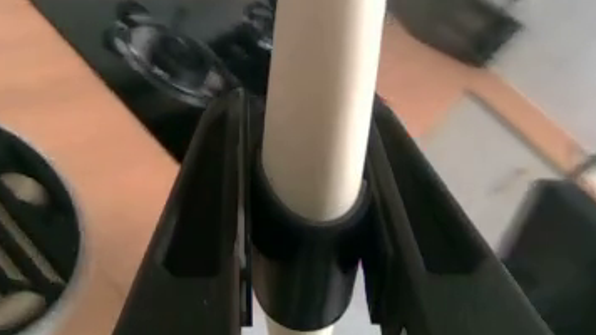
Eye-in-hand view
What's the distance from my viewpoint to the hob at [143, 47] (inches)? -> 31.4 inches
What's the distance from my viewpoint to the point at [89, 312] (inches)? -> 18.3 inches
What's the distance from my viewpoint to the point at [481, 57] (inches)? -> 62.7 inches
